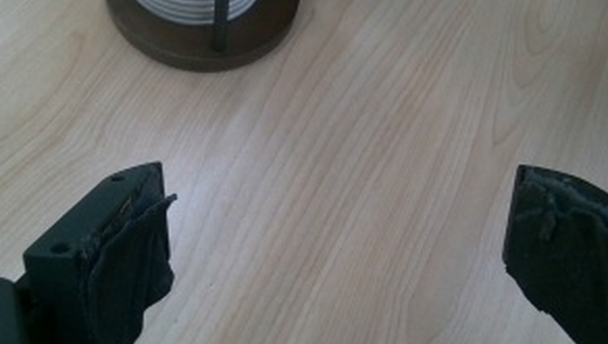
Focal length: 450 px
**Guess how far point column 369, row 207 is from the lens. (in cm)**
22.9 centimeters

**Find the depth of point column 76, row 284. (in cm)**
6.7 centimeters

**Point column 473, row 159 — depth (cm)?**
25.2 centimeters

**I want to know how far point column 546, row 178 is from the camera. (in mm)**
78 millimeters

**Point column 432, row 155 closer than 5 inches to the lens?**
no

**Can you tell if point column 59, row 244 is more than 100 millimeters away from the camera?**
no

